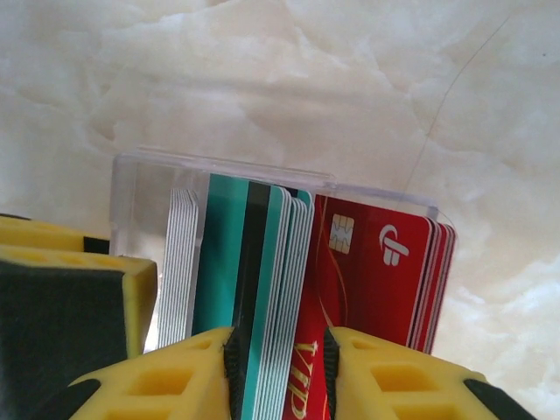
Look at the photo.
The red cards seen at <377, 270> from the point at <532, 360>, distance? 12.3 cm
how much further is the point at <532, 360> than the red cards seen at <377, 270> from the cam 6.4 cm
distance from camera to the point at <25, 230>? 12.5 cm
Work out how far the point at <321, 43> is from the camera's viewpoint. 14.8 cm
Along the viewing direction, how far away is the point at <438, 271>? 8.9 cm
